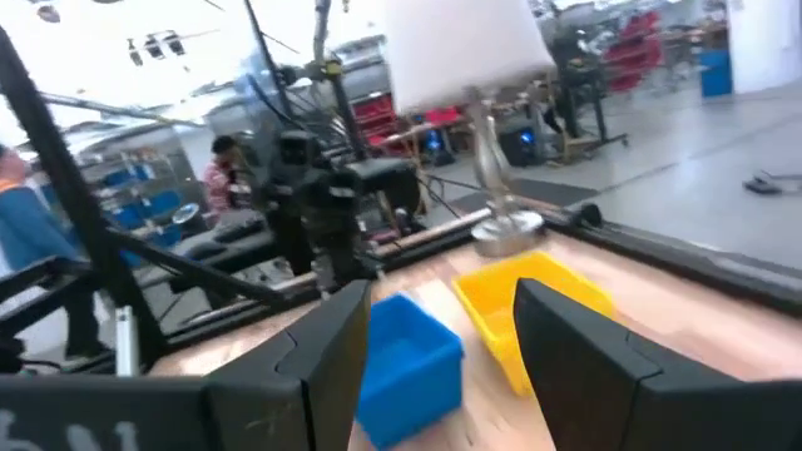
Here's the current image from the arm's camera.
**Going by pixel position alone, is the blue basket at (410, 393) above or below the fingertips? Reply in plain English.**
The blue basket at (410, 393) appears below the fingertips in the frame.

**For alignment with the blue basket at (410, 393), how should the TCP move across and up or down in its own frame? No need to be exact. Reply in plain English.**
In the plane at right angles to the fingers, the tool must move to align with the blue basket at (410, 393) by 1 cm left and 19 cm down.

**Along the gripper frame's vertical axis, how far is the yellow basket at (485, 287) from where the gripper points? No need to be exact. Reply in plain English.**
In the gripper's own frame, the vertical correction needed to align with the yellow basket at (485, 287) is 18 cm down.

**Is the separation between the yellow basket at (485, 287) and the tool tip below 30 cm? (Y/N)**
N

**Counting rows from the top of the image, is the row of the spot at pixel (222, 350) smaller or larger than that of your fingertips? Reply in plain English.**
The row number is larger for the spot at pixel (222, 350).

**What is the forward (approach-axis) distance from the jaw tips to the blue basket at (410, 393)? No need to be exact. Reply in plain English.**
Measured along the approach axis, the fingertips are short of the blue basket at (410, 393) by 17 cm.

